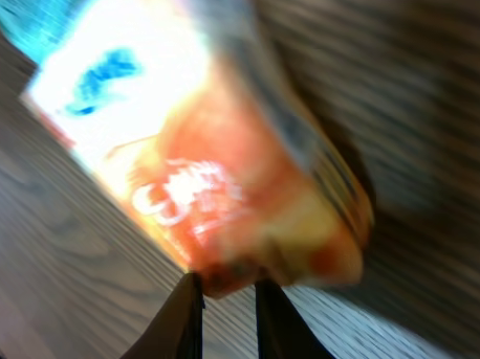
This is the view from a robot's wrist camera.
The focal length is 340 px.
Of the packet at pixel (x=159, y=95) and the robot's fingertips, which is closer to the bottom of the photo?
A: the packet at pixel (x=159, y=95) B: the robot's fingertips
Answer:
B: the robot's fingertips
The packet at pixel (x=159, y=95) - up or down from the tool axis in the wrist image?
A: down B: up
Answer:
B: up
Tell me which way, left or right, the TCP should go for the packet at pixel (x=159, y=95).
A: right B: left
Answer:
B: left
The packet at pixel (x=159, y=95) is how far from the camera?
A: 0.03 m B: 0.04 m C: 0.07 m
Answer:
C: 0.07 m
